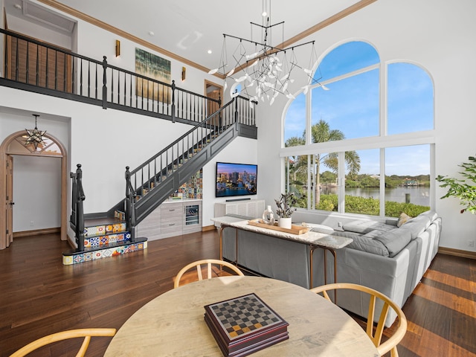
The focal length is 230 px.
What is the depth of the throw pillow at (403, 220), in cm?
455.9
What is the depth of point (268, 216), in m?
3.285
